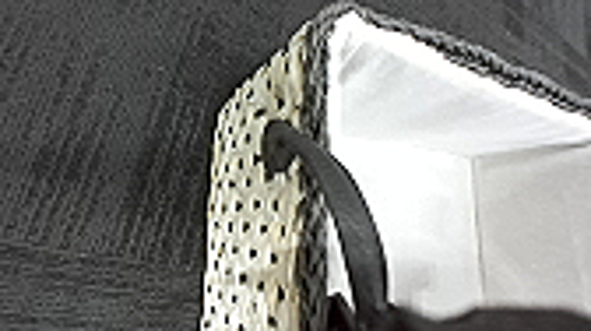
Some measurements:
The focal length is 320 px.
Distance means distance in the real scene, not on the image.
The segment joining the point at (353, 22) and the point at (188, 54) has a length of nineteen centimetres.
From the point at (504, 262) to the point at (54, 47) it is fifty-three centimetres.
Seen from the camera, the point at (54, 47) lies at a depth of twenty-five centimetres.
